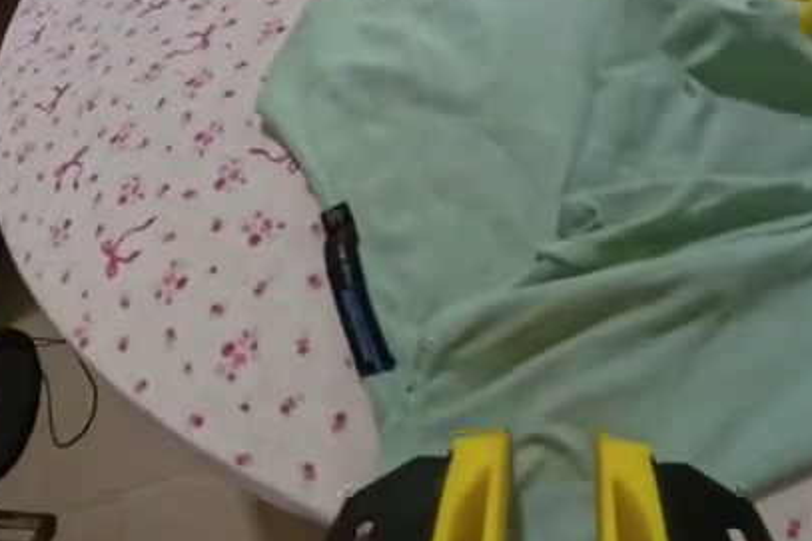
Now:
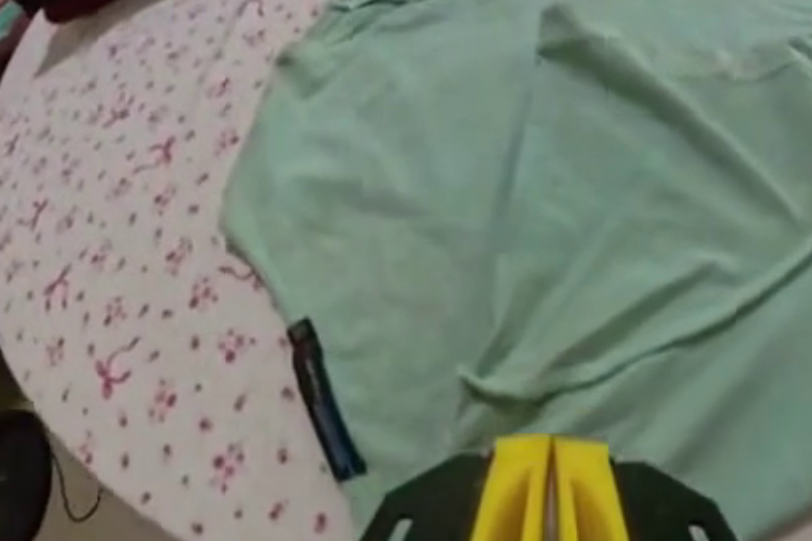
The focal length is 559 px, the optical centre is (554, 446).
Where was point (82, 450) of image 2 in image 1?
[78, 333]
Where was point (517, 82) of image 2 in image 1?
[587, 0]
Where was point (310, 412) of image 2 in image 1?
[337, 300]
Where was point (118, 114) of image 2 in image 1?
[156, 4]
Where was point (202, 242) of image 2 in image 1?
[235, 125]
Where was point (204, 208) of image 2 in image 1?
[241, 93]
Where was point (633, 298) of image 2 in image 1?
[698, 218]
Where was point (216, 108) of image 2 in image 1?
[263, 0]
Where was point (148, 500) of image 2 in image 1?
[144, 387]
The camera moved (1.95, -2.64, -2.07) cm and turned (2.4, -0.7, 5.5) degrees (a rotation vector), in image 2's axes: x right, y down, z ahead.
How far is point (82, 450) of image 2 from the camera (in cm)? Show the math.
Same point in image 1: (78, 333)
Lens distortion: too large to triangulate
Depth by eye: about 24.4 cm
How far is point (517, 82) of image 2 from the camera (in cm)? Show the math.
Same point in image 1: (587, 0)
Lens distortion: too large to triangulate
Depth by eye: about 27.8 cm
